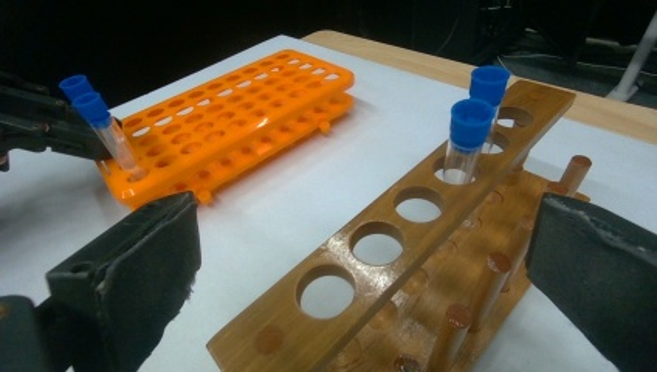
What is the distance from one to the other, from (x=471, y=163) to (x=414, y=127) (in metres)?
0.20

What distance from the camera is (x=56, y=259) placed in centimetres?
27.4

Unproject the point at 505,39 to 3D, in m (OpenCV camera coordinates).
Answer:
(0.927, -0.760, 1.741)

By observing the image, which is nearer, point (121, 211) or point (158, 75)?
point (121, 211)

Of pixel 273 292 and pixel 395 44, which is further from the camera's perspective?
pixel 395 44

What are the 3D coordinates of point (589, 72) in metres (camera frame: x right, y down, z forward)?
(1.231, -0.533, 1.571)

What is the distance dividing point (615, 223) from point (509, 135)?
0.419 ft

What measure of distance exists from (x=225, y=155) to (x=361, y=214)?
6.72 inches

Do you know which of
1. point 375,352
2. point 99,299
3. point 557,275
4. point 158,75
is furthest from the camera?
point 158,75

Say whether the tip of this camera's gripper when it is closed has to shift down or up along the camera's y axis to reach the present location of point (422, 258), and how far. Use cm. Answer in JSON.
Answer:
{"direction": "down", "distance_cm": 2.3}

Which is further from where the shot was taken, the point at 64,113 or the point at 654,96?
the point at 654,96

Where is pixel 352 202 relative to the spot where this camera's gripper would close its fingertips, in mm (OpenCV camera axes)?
(12, 7, 167)

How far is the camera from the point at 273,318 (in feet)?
0.41

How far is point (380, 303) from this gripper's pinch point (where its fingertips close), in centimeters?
4.2

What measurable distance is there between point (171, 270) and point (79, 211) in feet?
1.02

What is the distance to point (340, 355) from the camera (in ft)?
0.59

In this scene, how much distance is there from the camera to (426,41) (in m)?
1.49

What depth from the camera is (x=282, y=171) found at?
320mm

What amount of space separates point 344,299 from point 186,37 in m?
1.08

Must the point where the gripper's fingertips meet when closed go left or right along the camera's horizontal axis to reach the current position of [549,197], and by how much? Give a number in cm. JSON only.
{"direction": "right", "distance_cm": 4.4}

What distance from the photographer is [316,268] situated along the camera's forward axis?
0.454 feet

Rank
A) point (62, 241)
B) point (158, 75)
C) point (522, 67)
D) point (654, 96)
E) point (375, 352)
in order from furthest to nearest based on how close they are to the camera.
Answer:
1. point (522, 67)
2. point (654, 96)
3. point (158, 75)
4. point (62, 241)
5. point (375, 352)

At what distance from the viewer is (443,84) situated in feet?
1.31

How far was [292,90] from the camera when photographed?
0.33 m

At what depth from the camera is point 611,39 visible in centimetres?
169.4

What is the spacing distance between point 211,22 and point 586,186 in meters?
1.15

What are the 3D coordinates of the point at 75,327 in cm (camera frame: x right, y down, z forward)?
(-4.2, 2.3, 5.5)
